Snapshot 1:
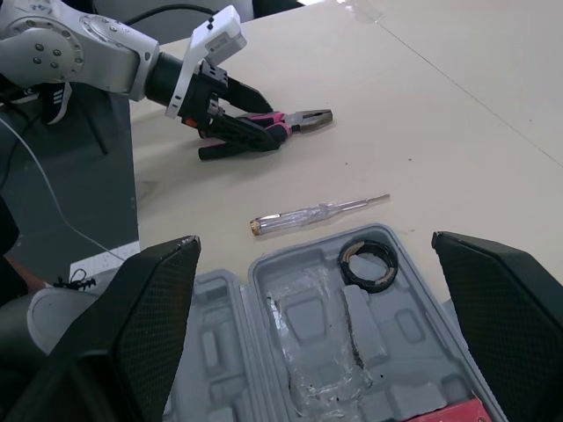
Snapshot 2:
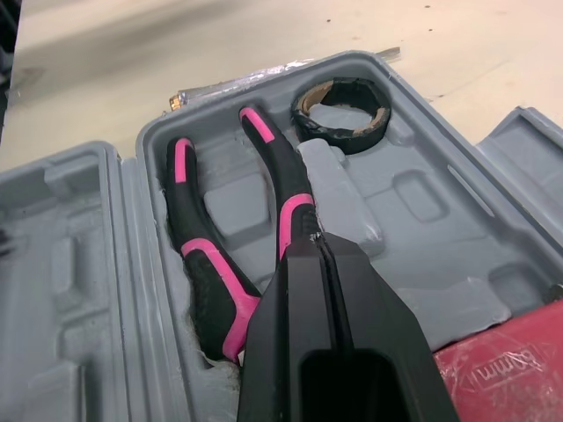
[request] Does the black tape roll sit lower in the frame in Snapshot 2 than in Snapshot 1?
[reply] no
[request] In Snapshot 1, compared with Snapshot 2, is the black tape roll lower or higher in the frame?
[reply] lower
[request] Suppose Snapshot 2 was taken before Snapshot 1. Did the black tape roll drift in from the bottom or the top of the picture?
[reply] the top
